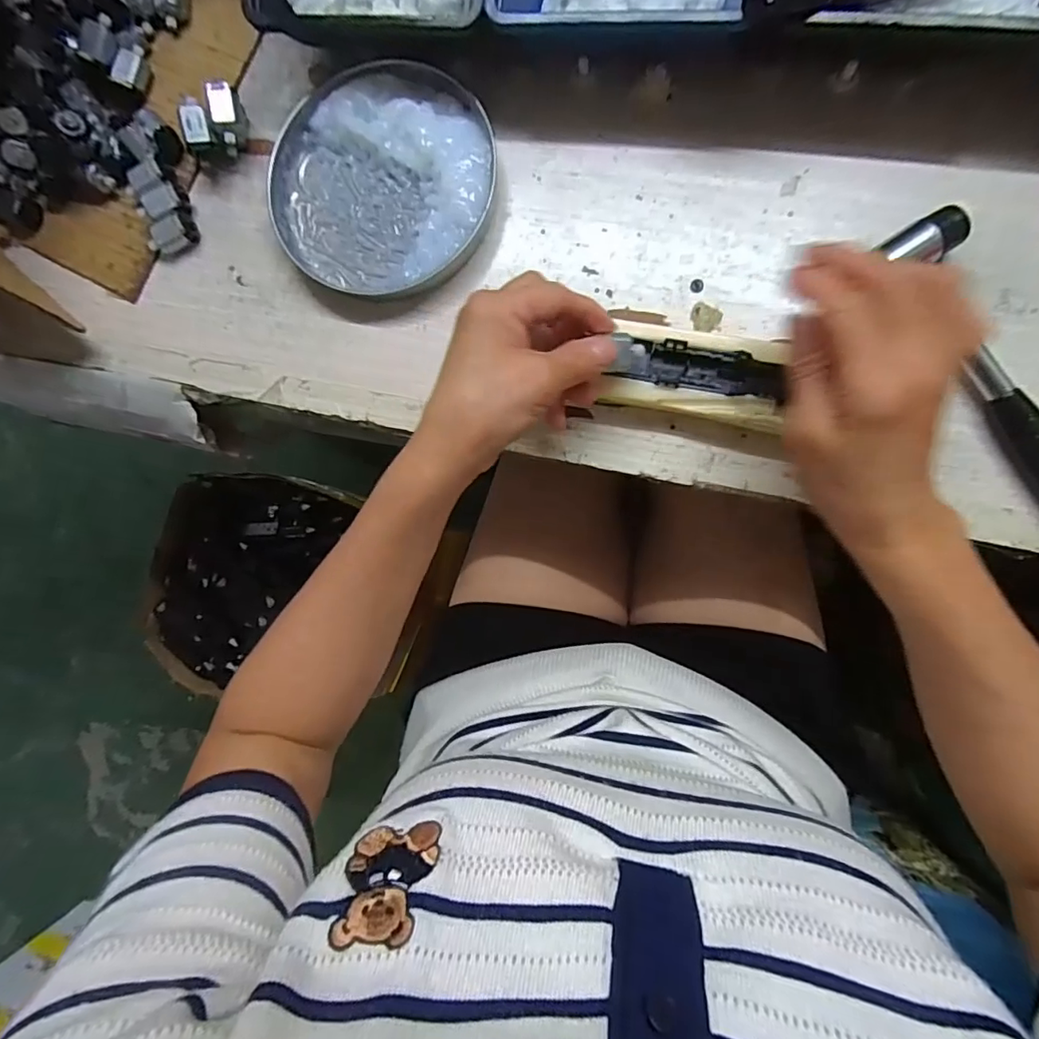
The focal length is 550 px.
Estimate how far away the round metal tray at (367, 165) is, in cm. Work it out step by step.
Endpoints: (381, 59), (381, 300)
True size ≈ 15.1 cm
Size in the image = 300 - 59 = 241 px
Distance = focal length * true size / size in the image = 550 * 15.1 / 241 = 34.5 cm
